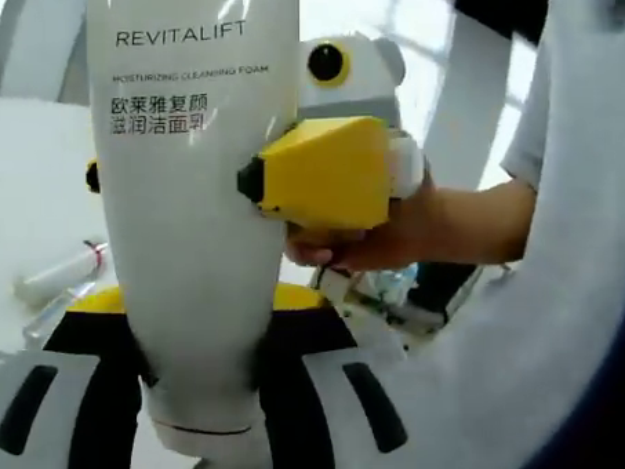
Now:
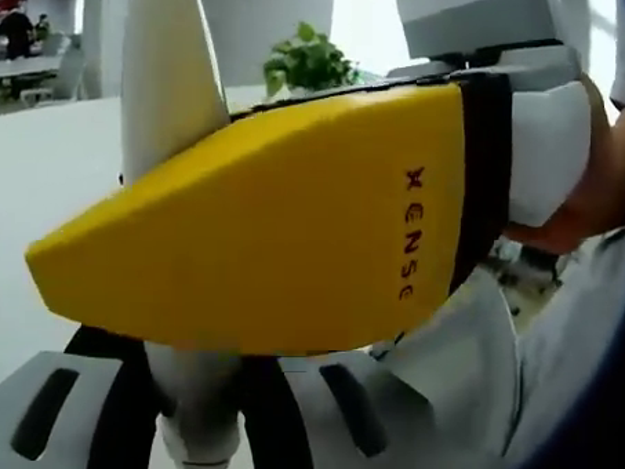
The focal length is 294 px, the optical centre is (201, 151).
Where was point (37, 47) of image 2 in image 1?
out of view
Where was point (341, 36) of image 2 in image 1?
hidden
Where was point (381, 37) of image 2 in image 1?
hidden
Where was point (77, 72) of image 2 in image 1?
out of view
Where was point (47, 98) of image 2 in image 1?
out of view
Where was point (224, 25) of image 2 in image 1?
hidden
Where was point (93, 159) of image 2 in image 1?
out of view
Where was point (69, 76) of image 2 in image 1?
out of view
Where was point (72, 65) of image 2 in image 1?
out of view
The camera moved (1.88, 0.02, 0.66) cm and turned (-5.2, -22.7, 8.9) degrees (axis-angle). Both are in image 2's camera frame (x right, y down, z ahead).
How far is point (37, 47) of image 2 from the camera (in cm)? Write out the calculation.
In image 1: out of view, so can't triangulate
Depth by eye ~ 327.8 cm
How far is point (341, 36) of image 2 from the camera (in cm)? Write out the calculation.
In image 1: hidden, so can't triangulate
Depth by eye ~ 218.3 cm
